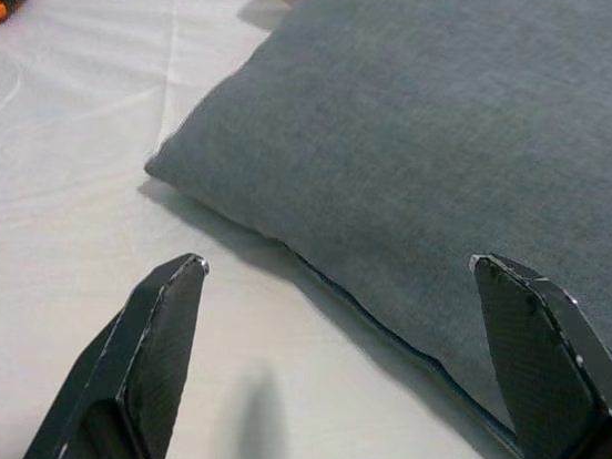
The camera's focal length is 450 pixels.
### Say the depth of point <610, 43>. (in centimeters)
15.9 cm

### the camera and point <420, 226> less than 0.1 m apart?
no

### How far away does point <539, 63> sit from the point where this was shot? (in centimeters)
16.4 cm

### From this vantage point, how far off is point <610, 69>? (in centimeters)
15.5 cm

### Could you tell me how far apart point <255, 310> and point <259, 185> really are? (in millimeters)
68 mm

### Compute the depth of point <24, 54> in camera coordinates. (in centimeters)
44.1 cm

